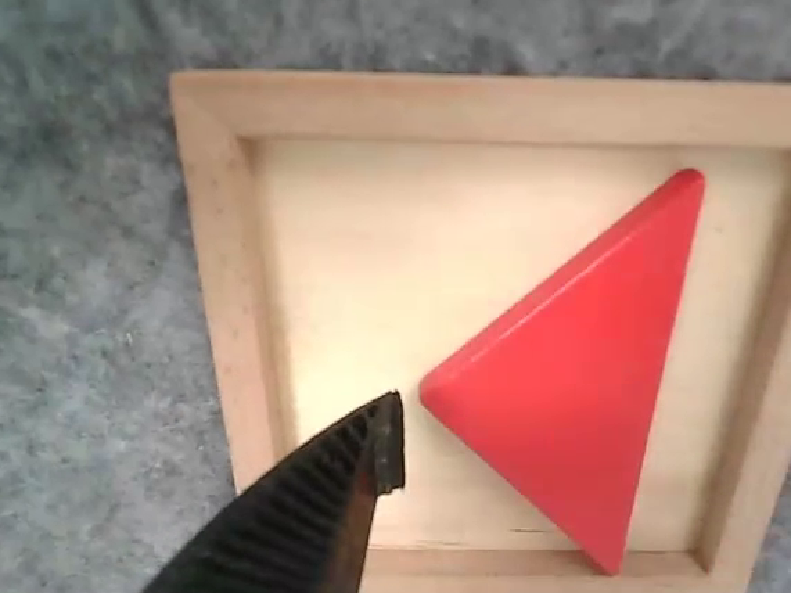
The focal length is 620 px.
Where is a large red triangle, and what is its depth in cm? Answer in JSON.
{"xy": [582, 387], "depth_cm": 13.3}
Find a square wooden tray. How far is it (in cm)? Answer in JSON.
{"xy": [209, 262], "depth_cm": 12.0}
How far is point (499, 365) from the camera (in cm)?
13.0
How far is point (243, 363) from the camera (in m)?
0.13
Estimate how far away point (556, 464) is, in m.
0.14
